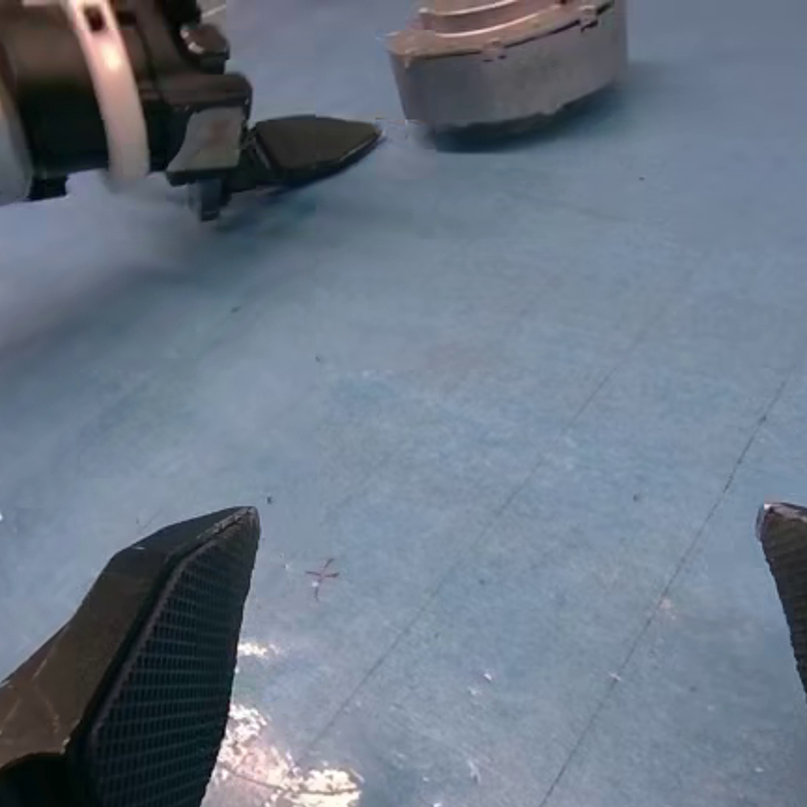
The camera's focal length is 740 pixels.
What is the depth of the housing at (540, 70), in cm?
30.2
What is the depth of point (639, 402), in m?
0.188
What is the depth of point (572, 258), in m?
0.245
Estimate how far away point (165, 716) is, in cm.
7.2
